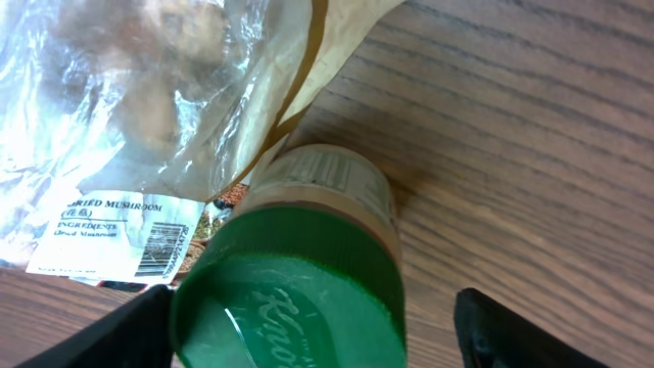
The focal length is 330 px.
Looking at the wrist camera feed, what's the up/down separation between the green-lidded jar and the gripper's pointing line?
Target offset 0.016 m up.
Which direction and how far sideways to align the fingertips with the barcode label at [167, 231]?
From here, 0.061 m to the left.
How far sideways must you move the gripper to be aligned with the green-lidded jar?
Roughly 0.007 m to the left.
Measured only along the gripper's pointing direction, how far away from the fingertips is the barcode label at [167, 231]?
Around 0.037 m forward.
